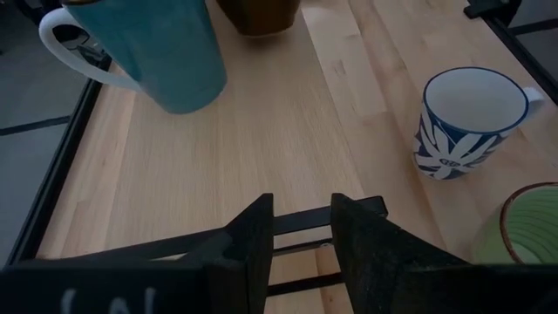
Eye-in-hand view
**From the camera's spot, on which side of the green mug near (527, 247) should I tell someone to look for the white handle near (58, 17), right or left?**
left

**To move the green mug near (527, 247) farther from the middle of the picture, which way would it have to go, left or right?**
right

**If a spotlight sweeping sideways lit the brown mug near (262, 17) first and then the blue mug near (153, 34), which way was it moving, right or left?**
left

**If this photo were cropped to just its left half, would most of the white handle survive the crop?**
yes

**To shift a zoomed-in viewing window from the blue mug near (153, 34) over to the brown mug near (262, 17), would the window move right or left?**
right

